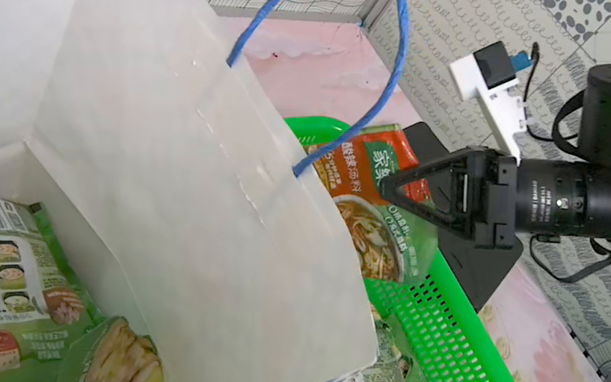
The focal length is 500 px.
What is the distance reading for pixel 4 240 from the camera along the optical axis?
36.8 centimetres

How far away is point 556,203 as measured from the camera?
1.205 feet

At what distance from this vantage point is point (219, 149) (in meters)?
0.312

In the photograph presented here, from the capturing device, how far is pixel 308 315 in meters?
0.263

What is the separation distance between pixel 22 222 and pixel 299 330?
24.3 centimetres

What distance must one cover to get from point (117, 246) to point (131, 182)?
5.6cm

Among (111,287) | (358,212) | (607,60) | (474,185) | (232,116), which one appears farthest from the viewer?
(607,60)

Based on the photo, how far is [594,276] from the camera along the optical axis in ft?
2.551

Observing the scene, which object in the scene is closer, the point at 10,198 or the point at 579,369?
the point at 10,198

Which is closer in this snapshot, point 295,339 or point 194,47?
point 295,339

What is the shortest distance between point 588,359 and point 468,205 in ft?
1.790

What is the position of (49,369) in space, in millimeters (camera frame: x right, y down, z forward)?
(-150, 97, 335)

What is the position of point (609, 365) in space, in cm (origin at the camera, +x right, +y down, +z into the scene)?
(48.8, 25.8, 79.2)

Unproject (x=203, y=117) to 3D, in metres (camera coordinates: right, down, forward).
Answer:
(-0.061, -0.044, 0.316)

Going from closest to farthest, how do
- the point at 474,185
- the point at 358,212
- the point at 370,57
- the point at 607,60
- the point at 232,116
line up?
the point at 232,116 → the point at 474,185 → the point at 358,212 → the point at 607,60 → the point at 370,57

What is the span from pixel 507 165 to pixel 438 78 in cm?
60.3

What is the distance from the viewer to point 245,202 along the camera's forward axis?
30.3cm

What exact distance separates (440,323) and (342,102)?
369 millimetres

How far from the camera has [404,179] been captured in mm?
409

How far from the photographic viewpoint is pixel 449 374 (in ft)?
1.739

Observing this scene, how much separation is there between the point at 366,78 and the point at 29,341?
2.123ft

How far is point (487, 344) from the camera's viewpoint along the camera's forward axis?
0.510 meters

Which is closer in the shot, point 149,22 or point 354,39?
point 149,22
